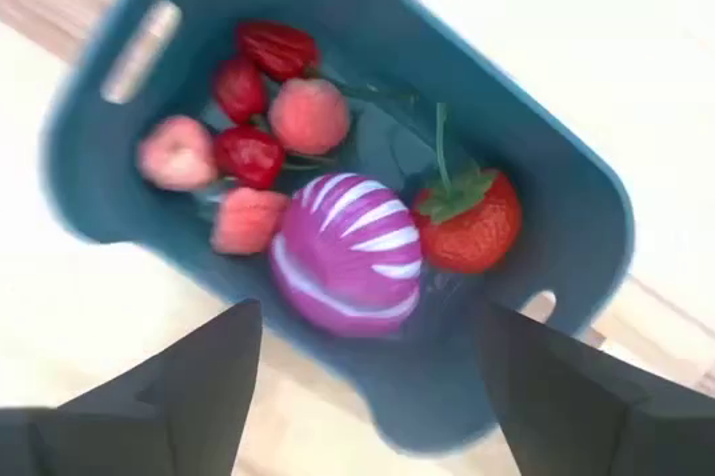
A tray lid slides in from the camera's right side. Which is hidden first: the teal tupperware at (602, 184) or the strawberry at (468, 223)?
the teal tupperware
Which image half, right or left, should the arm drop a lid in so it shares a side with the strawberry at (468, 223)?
right
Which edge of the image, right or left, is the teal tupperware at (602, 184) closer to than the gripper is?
right
